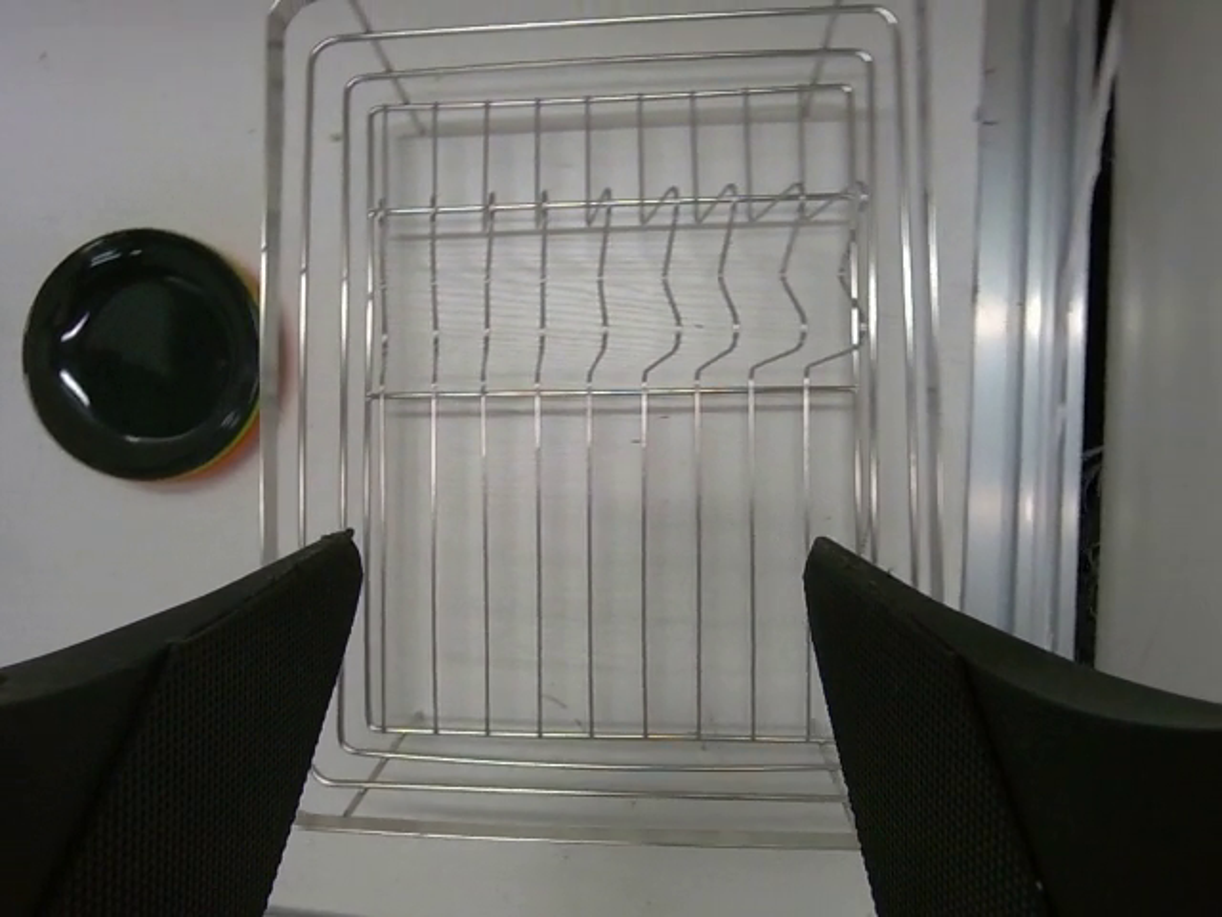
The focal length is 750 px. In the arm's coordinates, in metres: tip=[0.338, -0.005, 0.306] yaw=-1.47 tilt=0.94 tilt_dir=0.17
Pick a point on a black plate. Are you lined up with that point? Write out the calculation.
Black plate: pixel (142, 329)
Spot straight below the gripper: (647, 521)
Offset right in the image: about -0.310 m
Offset up in the image: about 0.114 m
Image right, in the arm's axes = (cos(yaw), sin(yaw)) = (cos(-1.47), sin(-1.47)) = (0.101, -0.995)
Image up, in the arm's axes = (-sin(yaw), cos(yaw)) = (0.995, 0.101)
Move = offset right * image right + offset up * image up = -0.310 * (0.101, -0.995) + 0.114 * (0.995, 0.101) = (0.082, 0.320) m
Target = tip + move = (0.338, -0.005) + (0.082, 0.320) = (0.420, 0.315) m
Length of the move = sqrt(0.082^2 + 0.320^2) = 0.330 m
Lined up (within 0.02 m)? 0.330 >= 0.02, so no
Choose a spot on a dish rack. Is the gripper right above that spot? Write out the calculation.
Dish rack: pixel (600, 281)
Spot straight below the gripper: (647, 521)
Offset right in the image: about -0.029 m
Offset up in the image: about 0.142 m
Image right, in the arm's axes = (cos(yaw), sin(yaw)) = (cos(-1.47), sin(-1.47)) = (0.101, -0.995)
Image up, in the arm's axes = (-sin(yaw), cos(yaw)) = (0.995, 0.101)
Move = offset right * image right + offset up * image up = -0.029 * (0.101, -0.995) + 0.142 * (0.995, 0.101) = (0.138, 0.043) m
Target = tip + move = (0.338, -0.005) + (0.138, 0.043) = (0.476, 0.038) m
Length of the move = sqrt(0.138^2 + 0.043^2) = 0.145 m
Lined up (within 0.02 m)? 0.145 >= 0.02, so no
